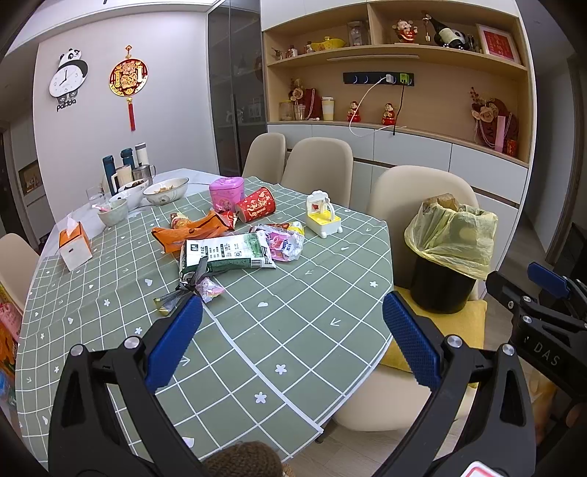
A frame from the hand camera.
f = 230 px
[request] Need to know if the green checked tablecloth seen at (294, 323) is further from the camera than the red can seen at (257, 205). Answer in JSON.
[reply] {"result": false}
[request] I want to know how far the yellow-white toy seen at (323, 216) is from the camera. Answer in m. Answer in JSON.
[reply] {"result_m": 0.492}
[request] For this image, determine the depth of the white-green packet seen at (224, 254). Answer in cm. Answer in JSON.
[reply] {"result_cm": 37.3}
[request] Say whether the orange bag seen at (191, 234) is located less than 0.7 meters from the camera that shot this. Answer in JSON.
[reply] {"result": true}
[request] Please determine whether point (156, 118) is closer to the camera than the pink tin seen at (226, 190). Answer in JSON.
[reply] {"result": false}
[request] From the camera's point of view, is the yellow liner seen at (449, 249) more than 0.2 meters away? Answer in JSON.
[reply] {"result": true}
